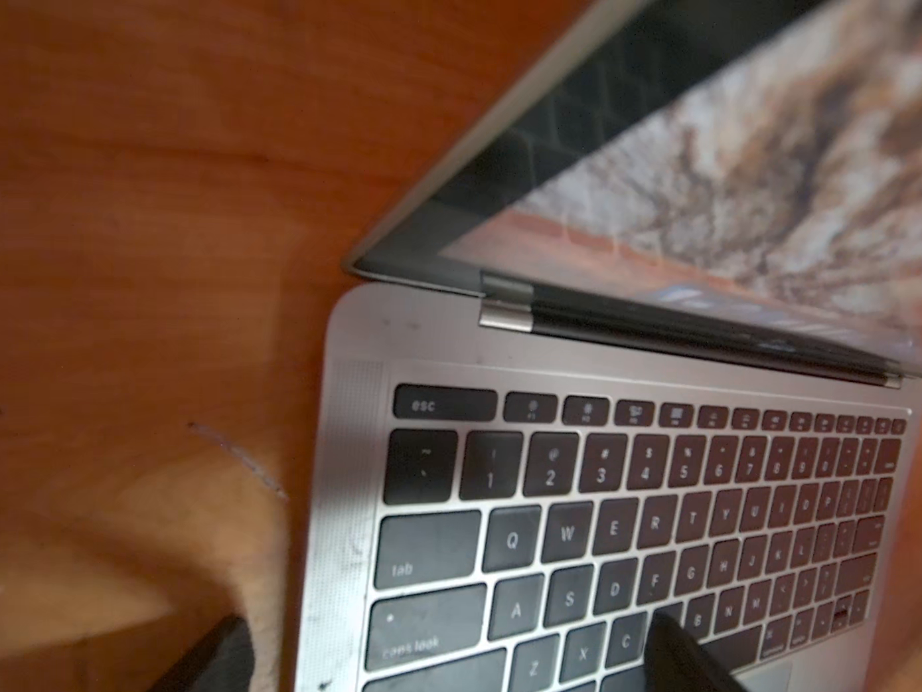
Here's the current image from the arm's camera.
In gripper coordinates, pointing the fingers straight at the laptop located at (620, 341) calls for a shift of 2.0 inches to the right and 1.6 inches up.
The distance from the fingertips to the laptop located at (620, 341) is 3.4 inches.
